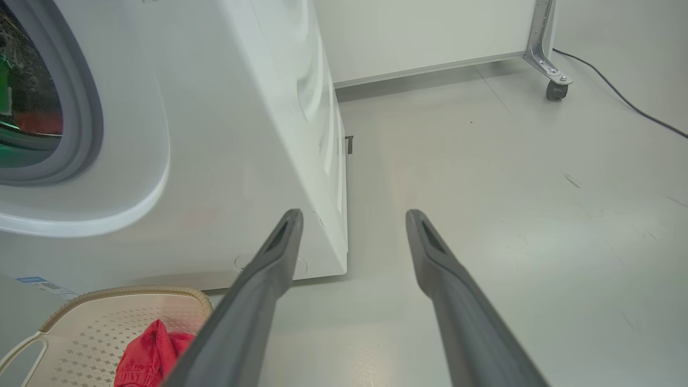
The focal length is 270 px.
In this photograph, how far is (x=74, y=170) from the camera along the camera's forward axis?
258 mm

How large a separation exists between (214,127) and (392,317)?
0.332 metres

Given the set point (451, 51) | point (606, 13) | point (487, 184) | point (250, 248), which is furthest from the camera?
point (606, 13)

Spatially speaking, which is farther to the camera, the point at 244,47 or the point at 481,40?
the point at 481,40

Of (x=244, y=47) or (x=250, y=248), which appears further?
(x=250, y=248)

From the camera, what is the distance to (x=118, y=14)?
16.4 centimetres

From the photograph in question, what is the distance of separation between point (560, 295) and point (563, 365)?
9.1cm

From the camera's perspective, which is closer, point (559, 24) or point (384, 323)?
point (384, 323)

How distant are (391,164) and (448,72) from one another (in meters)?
0.464

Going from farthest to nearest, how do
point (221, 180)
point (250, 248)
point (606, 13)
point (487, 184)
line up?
point (606, 13), point (487, 184), point (250, 248), point (221, 180)

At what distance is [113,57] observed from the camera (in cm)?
18.5

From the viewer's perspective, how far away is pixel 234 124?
0.210 m

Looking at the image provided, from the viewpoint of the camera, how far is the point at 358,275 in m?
0.428

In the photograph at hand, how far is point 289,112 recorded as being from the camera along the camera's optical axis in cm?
24.7

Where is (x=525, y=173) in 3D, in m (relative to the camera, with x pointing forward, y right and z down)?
(0.508, 0.363, -0.038)

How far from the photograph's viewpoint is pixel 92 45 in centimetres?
17.9

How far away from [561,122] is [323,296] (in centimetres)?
64.6

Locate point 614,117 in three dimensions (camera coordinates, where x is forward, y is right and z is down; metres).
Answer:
(0.560, 0.615, -0.168)

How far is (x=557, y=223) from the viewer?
1.392 ft

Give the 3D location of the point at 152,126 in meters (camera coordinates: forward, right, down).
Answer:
(0.226, -0.162, -0.058)

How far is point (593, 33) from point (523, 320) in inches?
41.93

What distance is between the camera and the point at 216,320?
6.1cm

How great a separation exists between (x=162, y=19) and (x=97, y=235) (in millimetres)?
288
